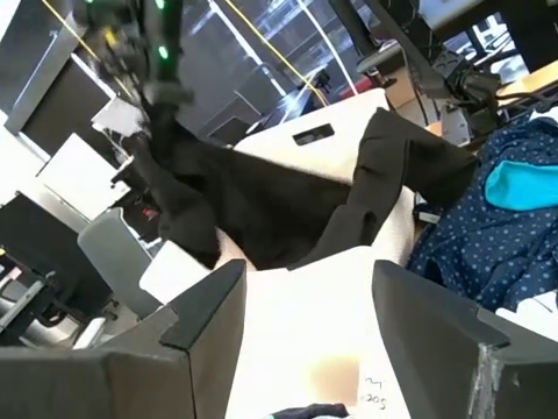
Prompt: Distance from camera: which is greater, the point at [307, 304] or the point at [531, 190]? Tell me briefly.
Response: The point at [531, 190] is more distant.

Prompt: Tell me the distance from the viewpoint to the point at [320, 144]. Tell me briefly.
Response: 28.4 inches.

Prompt: From where the camera stands, is the point at [115, 236] or the point at [503, 108] closer? Tell me briefly.
Response: The point at [503, 108] sits closer.

Prompt: Which one is deeper in the image, the point at [287, 149] or the point at [85, 240]? Tell me briefly.
Response: That would be the point at [85, 240].

